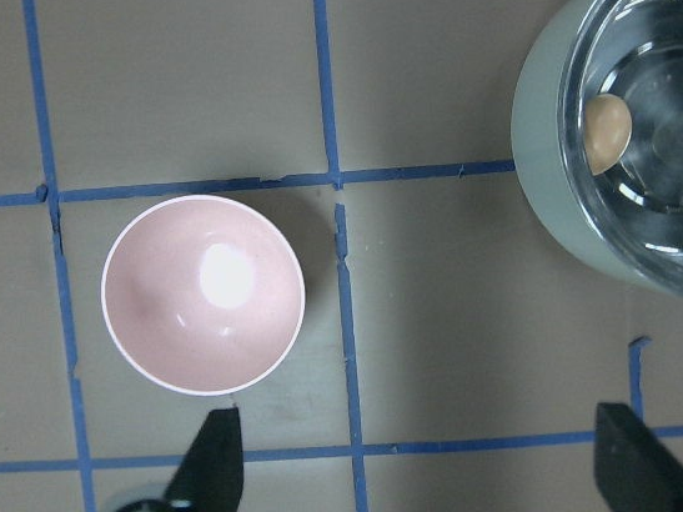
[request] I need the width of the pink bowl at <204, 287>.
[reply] 14.8 cm
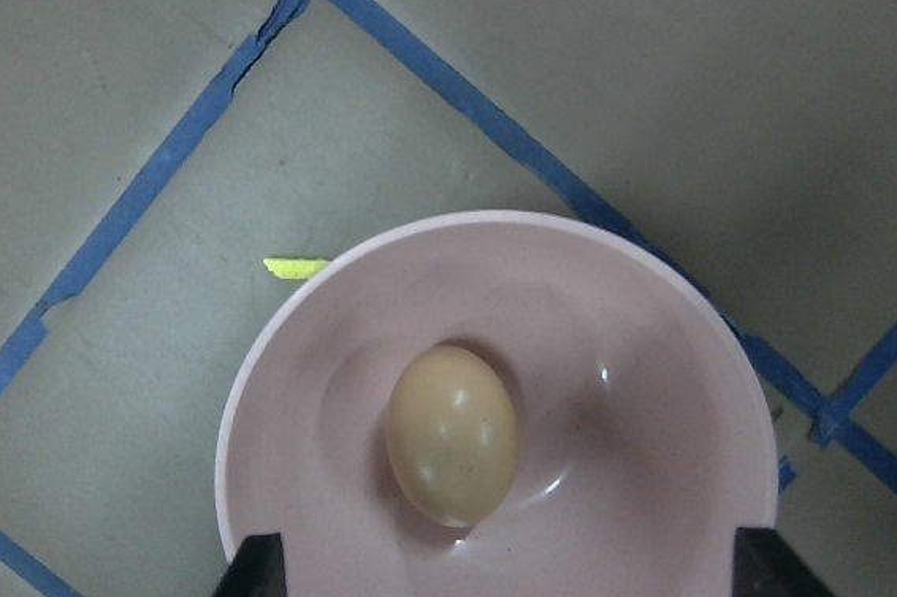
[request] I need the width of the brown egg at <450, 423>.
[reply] 4.1 cm
